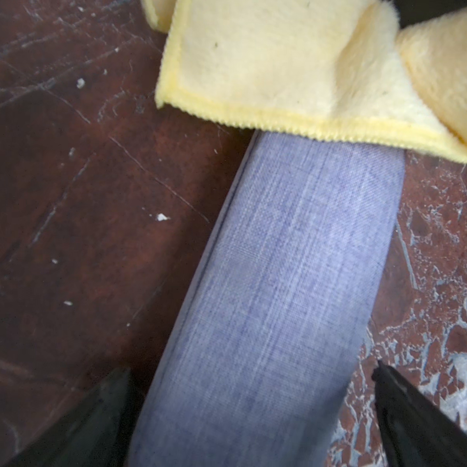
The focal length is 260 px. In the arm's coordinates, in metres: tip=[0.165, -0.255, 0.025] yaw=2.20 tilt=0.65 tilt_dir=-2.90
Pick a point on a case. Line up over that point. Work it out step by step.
Case: pixel (284, 263)
Where the gripper would land: (253, 381)
Gap right in the picture ≈ 0.005 m
Gap up in the picture ≈ 0.039 m
Picture right, in the arm's axes = (cos(yaw), sin(yaw)) = (cos(2.20), sin(2.20)) = (-0.589, 0.808)
Picture up, in the arm's axes = (-sin(yaw), cos(yaw)) = (-0.808, -0.589)
Move = gap right × picture right + gap up × picture up = 0.005 × (-0.589, 0.808) + 0.039 × (-0.808, -0.589) = (-0.034, -0.019) m
New position = tip + move = (0.165, -0.255) + (-0.034, -0.019) = (0.131, -0.274) m
Length of the move = √((-0.034)² + (-0.019)²) = 0.039 m
Already lined up (within 0.02 m)? 0.039 ≥ 0.02, so no
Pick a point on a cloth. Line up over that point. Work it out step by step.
Cloth: pixel (284, 61)
Where the gripper would land: (253, 381)
Gap right in the picture ≈ 0.007 m
Gap up in the picture ≈ 0.106 m
Picture right, in the arm's axes = (cos(yaw), sin(yaw)) = (cos(2.20), sin(2.20)) = (-0.589, 0.808)
Picture up, in the arm's axes = (-sin(yaw), cos(yaw)) = (-0.808, -0.589)
Move = gap right × picture right + gap up × picture up = 0.007 × (-0.589, 0.808) + 0.106 × (-0.808, -0.589) = (-0.090, -0.057) m
New position = tip + move = (0.165, -0.255) + (-0.090, -0.057) = (0.075, -0.312) m
Length of the move = √((-0.090)² + (-0.057)²) = 0.107 m
Already lined up (within 0.02 m)? 0.107 ≥ 0.02, so no
